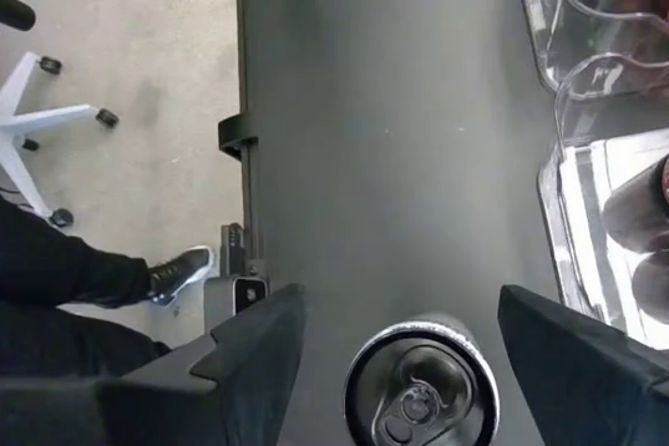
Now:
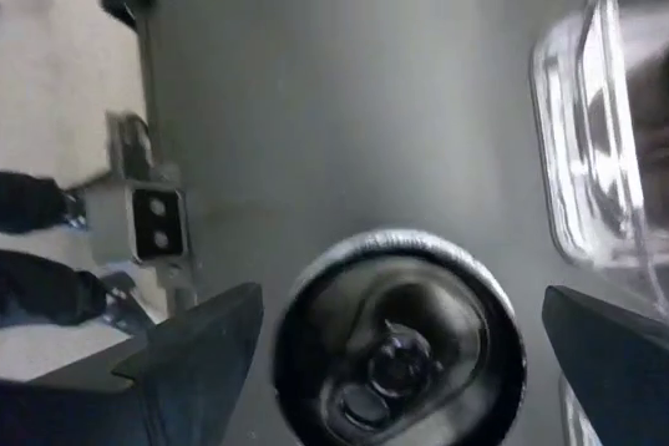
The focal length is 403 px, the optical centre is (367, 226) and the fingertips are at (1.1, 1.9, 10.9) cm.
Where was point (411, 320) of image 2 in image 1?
[426, 377]
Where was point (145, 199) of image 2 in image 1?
[243, 289]
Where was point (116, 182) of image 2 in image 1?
[225, 276]
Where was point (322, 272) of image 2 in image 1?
[372, 344]
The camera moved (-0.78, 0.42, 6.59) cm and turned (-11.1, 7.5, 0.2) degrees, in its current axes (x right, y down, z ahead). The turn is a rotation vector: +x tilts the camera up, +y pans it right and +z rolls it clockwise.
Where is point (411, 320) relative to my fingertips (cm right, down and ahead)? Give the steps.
In image 1: (426, 377)
Lens distortion: small
With the camera's turn undone = (426, 377) rotated by (11.1, -7.5, -0.2) degrees = (371, 292)
Shift in x = 371 − 411 = -40 px
Pixels from centre = 371 − 367 = 4 px
Depth = (focal length × move right − pixels from centre × move ahead) ÷ shift = (403 × (-0.78) − 4 × 6.59) ÷ (-40) = (-314.34 − 26.36) ÷ (-40) = -340.7 ÷ (-40) = 8.5 cm
Right of the camera = (x − centre x) × depth ÷ focal length = (411 − 367) × 8.5 ÷ 403 = 0.9 cm
Down from the camera = (y − centre y) × depth ÷ focal length = (320 − 226) × 8.5 ÷ 403 = 2.0 cm
Offset = (right, down, depth) − fingertips = (0.9, 2.0, 8.5) − (1.1, 1.9, 10.9) = (-0.2, 0.1, -2.4) cm
Between the fingers? yes
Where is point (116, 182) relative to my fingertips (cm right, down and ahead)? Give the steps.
In image 1: (225, 276)
Lens distortion: small
With the camera's turn undone = (225, 276) rotated by (11.1, -7.5, -0.2) degrees = (163, 199)
Shift in x = 163 − 116 = 47 px
Pixels from centre = 163 − 367 = -204 px
Depth = (focal length × move right − pixels from centre × move ahead) ÷ shift = (403 × (-0.78) − (-204) × 6.59) ÷ 47 = (-314.34 − (-1344.36)) ÷ 47 = 1030.02 ÷ 47 = 21.9 cm
Right of the camera ≈ -13.8 cm
Down from the camera ≈ -2.4 cm
Offset = (right, down, depth) − fingertips = (-13.8, -2.4, 21.9) − (1.1, 1.9, 10.9) = (-14.9, -4.3, 11.0) cm
Between the fingers? no
